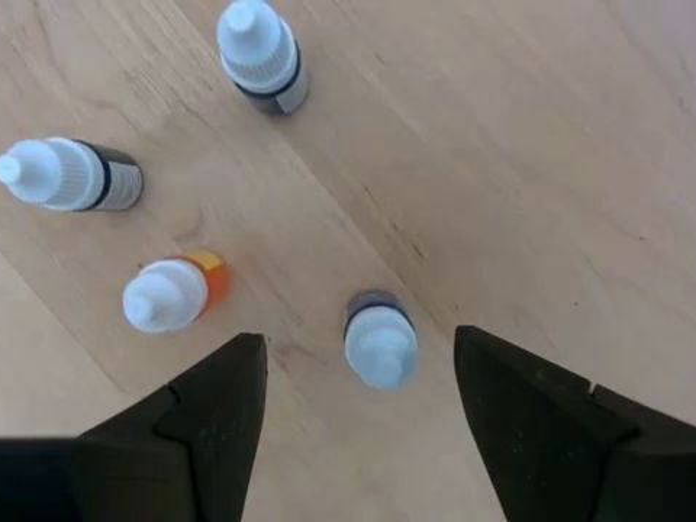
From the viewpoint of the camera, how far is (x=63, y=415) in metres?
0.145

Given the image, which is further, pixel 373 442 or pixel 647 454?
pixel 373 442

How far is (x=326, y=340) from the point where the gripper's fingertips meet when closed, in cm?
3.6

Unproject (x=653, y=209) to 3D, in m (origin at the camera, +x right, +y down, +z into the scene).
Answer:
(0.088, -0.015, 0.141)

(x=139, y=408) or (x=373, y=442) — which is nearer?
(x=139, y=408)

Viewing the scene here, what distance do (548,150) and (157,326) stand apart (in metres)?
0.117

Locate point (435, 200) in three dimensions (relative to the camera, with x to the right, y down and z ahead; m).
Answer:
(0.025, -0.018, 0.140)

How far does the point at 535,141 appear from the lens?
13.9 cm

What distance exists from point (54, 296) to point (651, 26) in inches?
7.61

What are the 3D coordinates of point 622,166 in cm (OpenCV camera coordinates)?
(7.9, -2.7, 14.0)

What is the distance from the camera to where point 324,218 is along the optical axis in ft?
0.455

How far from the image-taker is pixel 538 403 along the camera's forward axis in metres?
0.074

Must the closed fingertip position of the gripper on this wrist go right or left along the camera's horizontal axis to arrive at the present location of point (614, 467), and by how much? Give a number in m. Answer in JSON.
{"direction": "right", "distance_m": 0.030}

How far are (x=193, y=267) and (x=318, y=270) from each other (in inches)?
1.52

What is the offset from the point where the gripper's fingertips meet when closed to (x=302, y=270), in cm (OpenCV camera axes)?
(-1.7, -1.6, 3.2)

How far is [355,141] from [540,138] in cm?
5.3

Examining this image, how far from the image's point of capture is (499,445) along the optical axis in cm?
8.6

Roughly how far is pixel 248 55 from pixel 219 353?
61 mm

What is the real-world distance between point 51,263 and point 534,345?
0.151m

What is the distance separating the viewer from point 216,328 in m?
0.143

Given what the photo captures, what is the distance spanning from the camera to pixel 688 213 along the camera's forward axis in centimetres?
14.1

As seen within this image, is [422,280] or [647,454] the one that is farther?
[422,280]

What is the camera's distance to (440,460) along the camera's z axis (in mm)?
148

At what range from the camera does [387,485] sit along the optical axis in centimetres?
14.7

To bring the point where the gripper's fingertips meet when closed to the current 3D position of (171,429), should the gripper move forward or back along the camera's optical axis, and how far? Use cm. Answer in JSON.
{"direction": "back", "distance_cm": 5.2}
